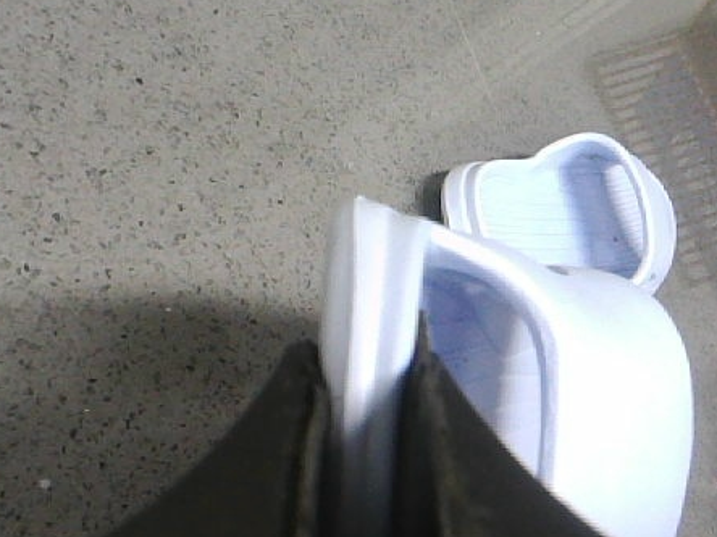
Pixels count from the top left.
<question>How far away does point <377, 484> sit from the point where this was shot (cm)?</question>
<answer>approx. 11.3 cm</answer>
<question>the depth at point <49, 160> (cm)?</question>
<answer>approx. 26.2 cm</answer>
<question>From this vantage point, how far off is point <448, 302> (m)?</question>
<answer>approx. 0.183 m</answer>
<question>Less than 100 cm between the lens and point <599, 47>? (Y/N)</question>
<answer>Y</answer>
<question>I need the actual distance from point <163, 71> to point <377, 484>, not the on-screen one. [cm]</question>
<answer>approx. 24.2 cm</answer>
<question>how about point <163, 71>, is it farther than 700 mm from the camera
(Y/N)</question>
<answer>N</answer>
